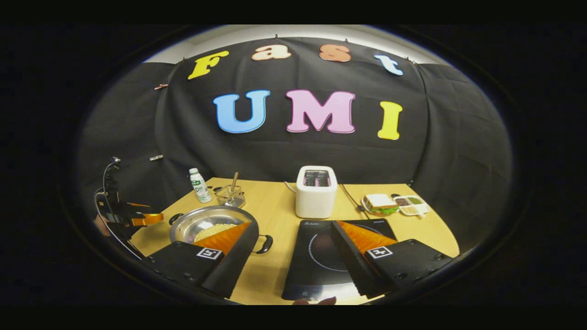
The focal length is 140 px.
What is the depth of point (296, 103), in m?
0.57
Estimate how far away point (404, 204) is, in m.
0.44
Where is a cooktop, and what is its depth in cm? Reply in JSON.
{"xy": [316, 266], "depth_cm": 22.8}
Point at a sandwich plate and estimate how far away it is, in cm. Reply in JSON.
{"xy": [379, 203], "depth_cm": 41.9}
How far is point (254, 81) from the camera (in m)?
0.53
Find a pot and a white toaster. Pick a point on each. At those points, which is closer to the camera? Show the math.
Pot: pixel (197, 222), depth ~ 32.4 cm
White toaster: pixel (314, 192), depth ~ 37.9 cm
Compare the depths: 32.4 < 37.9
Closer: pot
